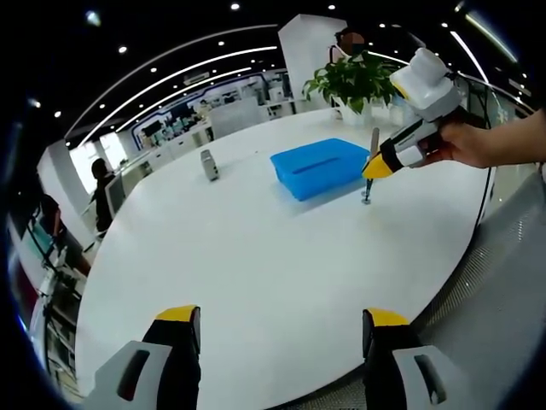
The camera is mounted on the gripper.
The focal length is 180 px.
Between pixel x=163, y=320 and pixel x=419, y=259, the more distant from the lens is pixel x=419, y=259.
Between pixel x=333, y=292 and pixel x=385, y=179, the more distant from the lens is pixel x=385, y=179.
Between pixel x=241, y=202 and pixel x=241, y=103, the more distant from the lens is pixel x=241, y=103.
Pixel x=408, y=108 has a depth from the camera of 41 centimetres.
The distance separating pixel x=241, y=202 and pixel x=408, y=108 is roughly 63 centimetres.
